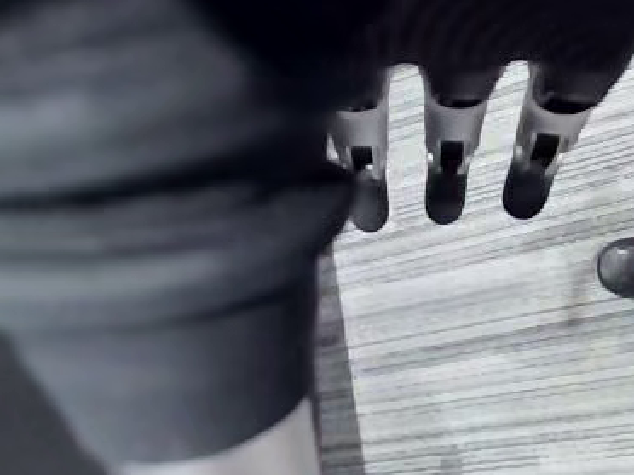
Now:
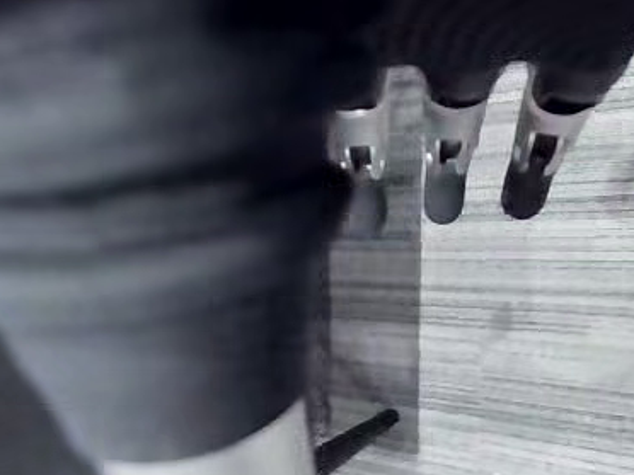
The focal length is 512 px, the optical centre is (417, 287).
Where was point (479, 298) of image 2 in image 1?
[425, 445]
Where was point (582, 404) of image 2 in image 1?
out of view
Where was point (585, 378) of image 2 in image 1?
out of view
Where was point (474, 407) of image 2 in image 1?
out of view
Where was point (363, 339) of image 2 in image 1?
out of view
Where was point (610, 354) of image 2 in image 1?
out of view
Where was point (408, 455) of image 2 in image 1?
out of view
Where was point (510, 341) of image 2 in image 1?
out of view
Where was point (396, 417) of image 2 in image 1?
out of view
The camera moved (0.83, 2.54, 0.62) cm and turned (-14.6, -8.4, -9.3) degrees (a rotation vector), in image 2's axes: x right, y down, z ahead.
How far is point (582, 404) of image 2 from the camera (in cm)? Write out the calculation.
Same point in image 1: out of view, so can't triangulate
Estimated depth ≈ 60.5 cm
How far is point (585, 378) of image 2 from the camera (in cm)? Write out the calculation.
Same point in image 1: out of view, so can't triangulate
Estimated depth ≈ 60.1 cm
